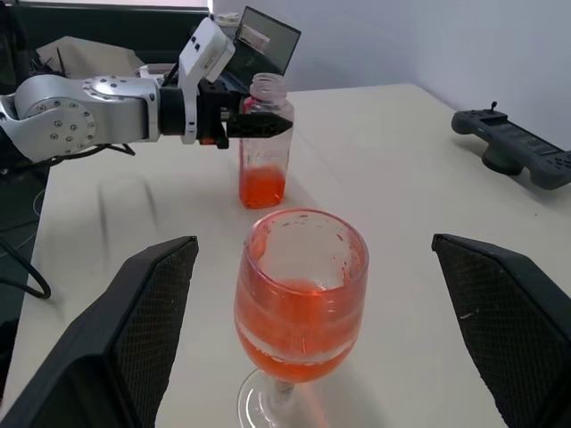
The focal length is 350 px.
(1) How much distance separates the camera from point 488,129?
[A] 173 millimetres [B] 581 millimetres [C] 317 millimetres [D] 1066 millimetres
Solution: [B]
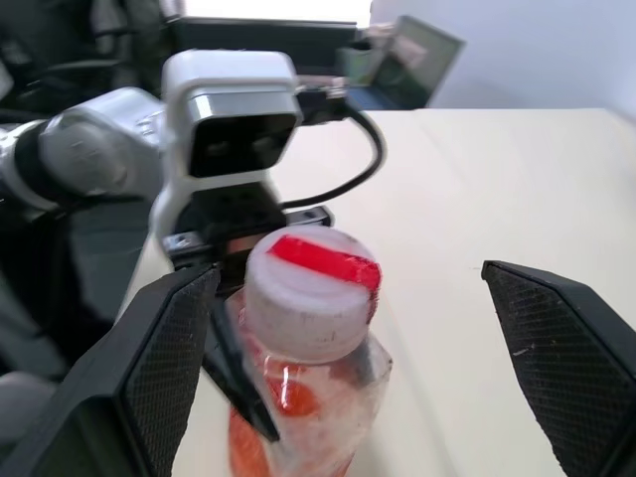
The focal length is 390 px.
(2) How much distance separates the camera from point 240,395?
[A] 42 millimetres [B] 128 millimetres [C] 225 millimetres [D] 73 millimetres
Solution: [B]
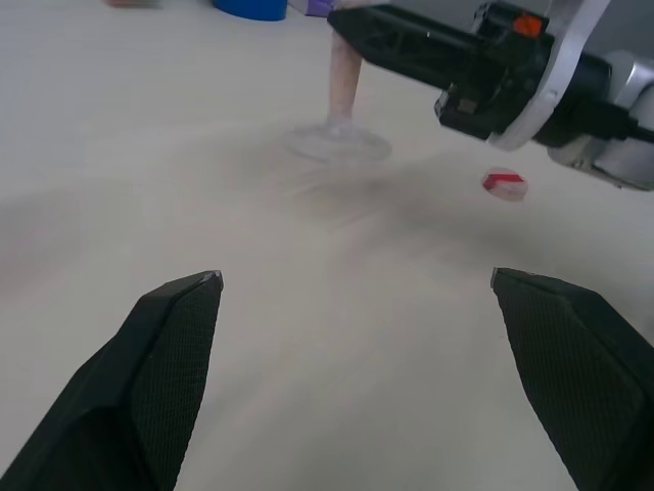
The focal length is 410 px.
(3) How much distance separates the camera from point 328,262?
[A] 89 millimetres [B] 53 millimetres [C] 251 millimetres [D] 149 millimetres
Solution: [C]
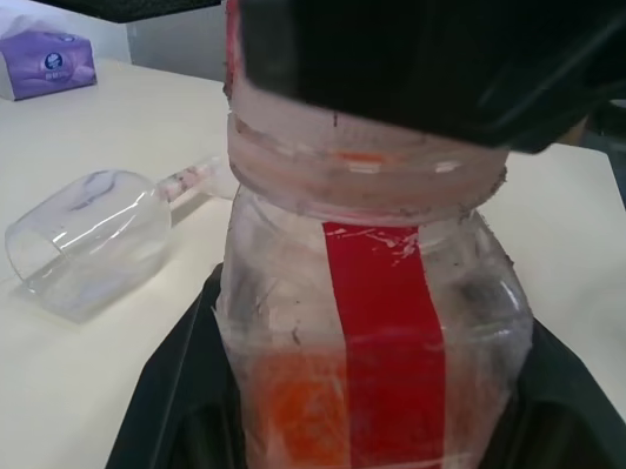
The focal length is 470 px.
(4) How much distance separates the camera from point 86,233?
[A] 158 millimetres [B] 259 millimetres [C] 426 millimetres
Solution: [B]
